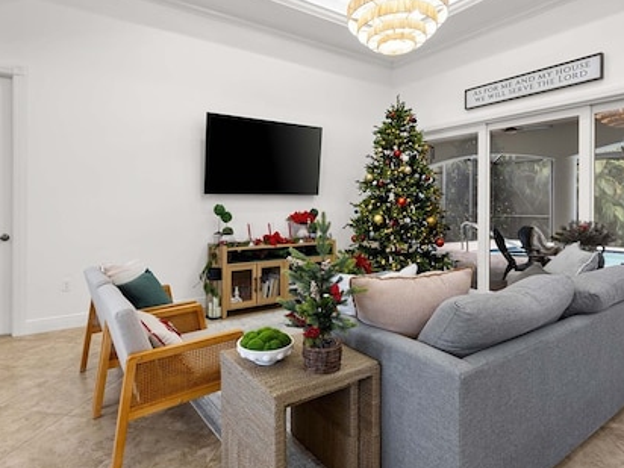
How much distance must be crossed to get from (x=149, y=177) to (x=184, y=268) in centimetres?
101

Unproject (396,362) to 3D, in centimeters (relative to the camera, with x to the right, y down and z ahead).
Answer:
(32, 48, 154)

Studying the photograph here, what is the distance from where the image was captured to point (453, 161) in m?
5.16

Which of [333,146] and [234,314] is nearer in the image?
[234,314]

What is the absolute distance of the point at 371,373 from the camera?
157 cm

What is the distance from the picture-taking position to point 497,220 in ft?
15.8

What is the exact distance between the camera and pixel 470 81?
15.5 feet

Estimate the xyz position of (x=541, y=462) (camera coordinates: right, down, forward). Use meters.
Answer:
(0.93, 0.92, 1.70)

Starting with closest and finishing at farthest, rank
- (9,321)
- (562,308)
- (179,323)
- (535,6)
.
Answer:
1. (562,308)
2. (179,323)
3. (9,321)
4. (535,6)

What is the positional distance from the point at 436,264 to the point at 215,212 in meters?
2.50

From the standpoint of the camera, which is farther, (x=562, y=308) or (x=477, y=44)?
(x=477, y=44)

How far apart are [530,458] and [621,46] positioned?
3.75 meters

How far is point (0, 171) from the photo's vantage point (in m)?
3.19

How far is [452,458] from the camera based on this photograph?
1375mm

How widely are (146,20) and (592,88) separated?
439 centimetres

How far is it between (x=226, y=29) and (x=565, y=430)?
445 centimetres

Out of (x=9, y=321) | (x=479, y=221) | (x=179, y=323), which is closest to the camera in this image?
(x=179, y=323)

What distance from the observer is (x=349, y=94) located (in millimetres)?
5223

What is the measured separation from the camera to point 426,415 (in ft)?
4.73

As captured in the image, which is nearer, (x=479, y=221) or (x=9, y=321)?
(x=9, y=321)

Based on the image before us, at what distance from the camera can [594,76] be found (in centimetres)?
369

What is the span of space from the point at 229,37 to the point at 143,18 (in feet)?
3.01

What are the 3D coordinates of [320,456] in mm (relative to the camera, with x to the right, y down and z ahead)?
(31, 990, 1839)
